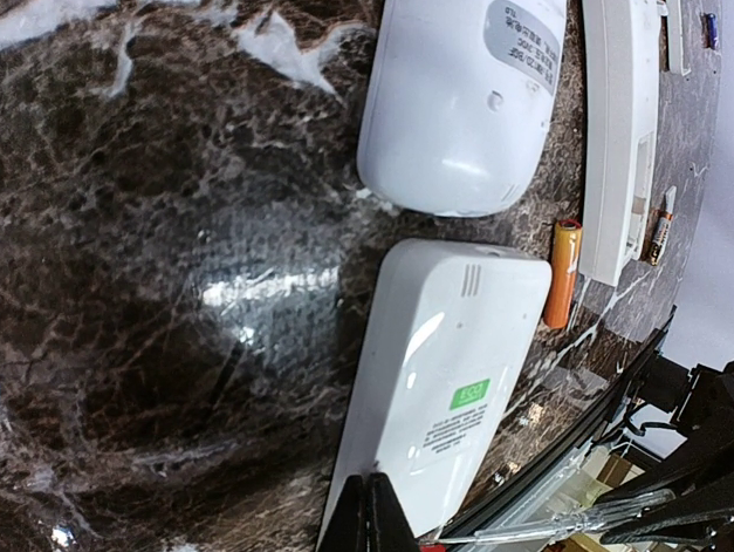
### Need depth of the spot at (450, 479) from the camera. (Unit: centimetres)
Approximately 12 centimetres.

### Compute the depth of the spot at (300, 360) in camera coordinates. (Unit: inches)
Approximately 3 inches.

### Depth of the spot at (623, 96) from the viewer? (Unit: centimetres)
Approximately 11 centimetres.

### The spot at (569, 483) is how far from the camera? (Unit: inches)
Approximately 17 inches.

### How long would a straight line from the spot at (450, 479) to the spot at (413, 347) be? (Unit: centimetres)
Approximately 6 centimetres.

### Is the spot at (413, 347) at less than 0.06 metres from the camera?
No.

